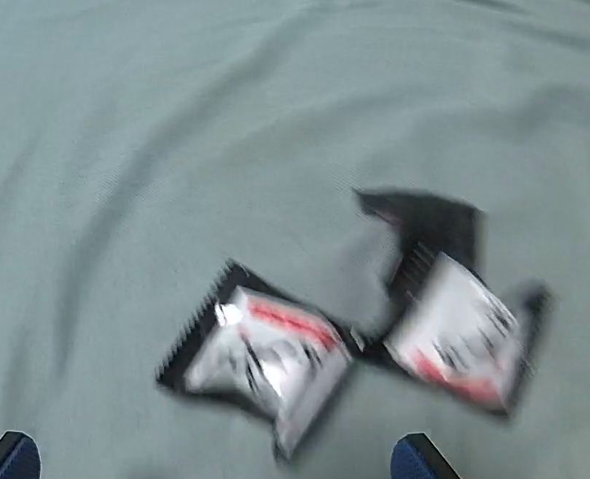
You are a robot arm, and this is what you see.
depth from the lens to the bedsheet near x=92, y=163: 0.21 meters
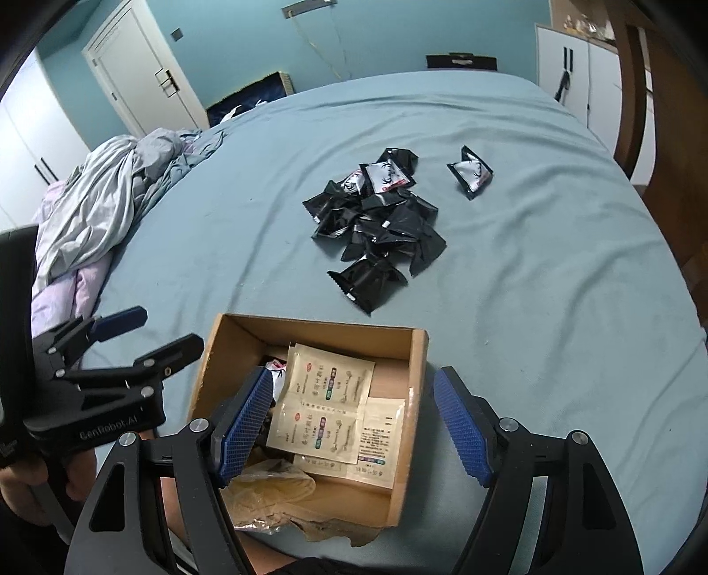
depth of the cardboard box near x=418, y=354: 0.16 meters
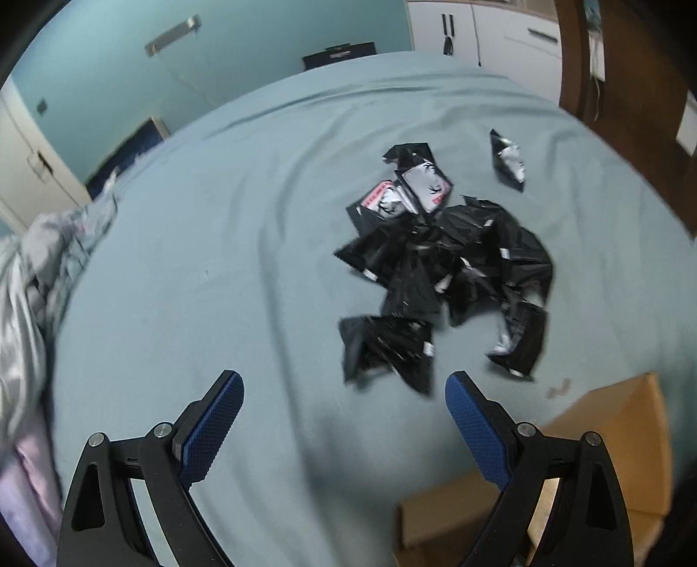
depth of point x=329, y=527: 0.13 meters
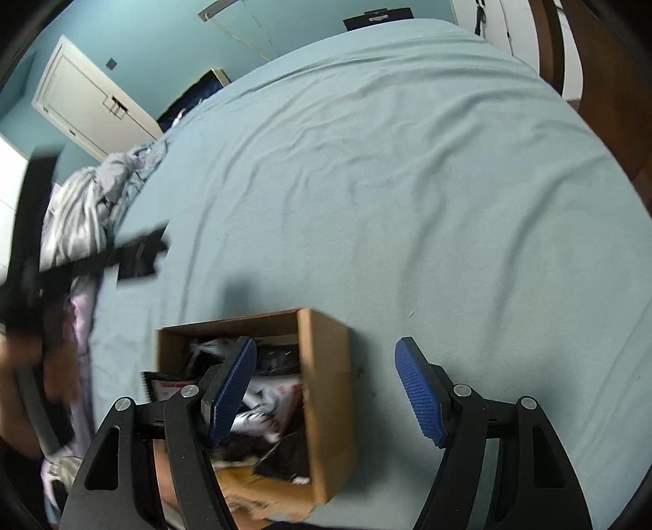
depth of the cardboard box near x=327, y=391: 0.14 meters
